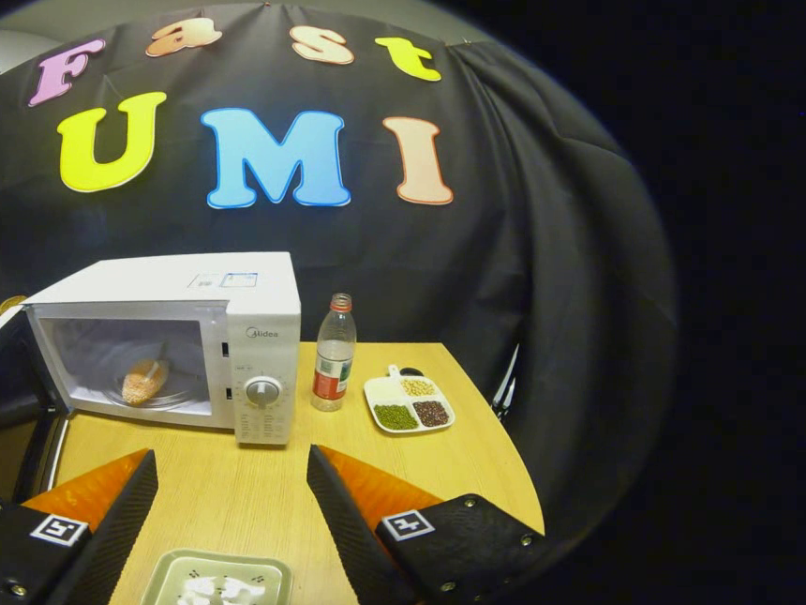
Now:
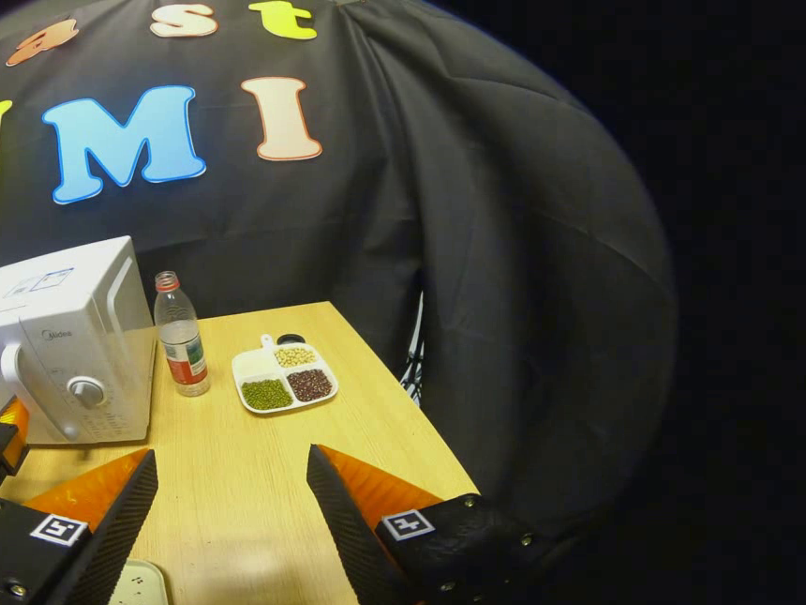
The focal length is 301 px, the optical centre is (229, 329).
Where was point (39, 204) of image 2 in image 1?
[191, 204]
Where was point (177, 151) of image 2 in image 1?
[327, 178]
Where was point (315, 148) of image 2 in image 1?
[447, 195]
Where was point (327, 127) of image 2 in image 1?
[458, 175]
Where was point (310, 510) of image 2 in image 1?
hidden
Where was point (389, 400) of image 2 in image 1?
[491, 434]
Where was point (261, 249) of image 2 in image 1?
[394, 284]
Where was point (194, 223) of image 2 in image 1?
[340, 251]
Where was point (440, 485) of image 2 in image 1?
[516, 505]
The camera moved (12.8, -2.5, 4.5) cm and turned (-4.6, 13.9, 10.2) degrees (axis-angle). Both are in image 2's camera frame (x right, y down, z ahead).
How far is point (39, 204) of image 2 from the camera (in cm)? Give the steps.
In image 1: (191, 204)
Lens distortion: too large to triangulate
Depth ≈ 52.0 cm
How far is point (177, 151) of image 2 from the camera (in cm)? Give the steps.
In image 1: (327, 178)
Lens distortion: too large to triangulate
Depth ≈ 53.4 cm
